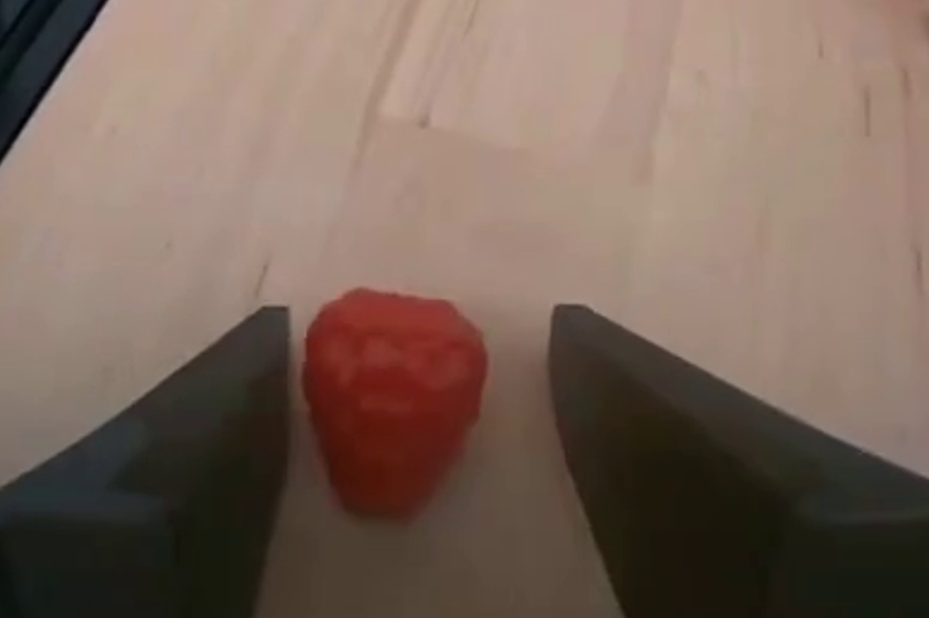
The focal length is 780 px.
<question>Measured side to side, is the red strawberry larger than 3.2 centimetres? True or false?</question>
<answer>false</answer>
